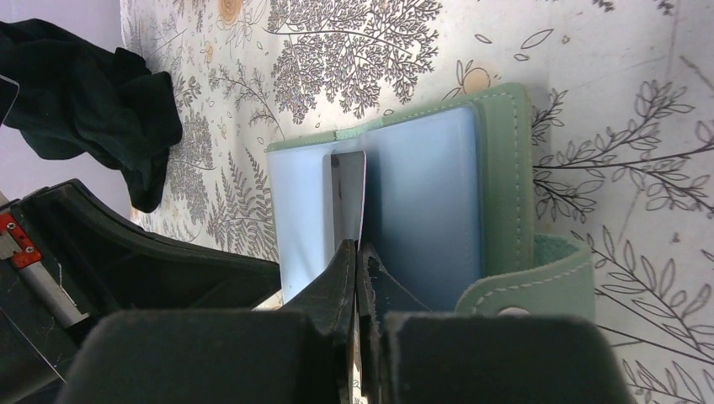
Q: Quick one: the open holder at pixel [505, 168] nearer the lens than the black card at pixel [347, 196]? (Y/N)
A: Y
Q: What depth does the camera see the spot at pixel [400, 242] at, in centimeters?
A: ~14.0 centimeters
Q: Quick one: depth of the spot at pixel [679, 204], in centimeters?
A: ~8.7 centimeters
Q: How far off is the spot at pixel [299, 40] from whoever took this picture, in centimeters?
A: ~19.7 centimeters
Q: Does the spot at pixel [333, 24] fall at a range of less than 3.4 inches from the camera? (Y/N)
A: N
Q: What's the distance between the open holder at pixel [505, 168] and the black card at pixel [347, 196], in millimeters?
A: ~76 millimeters
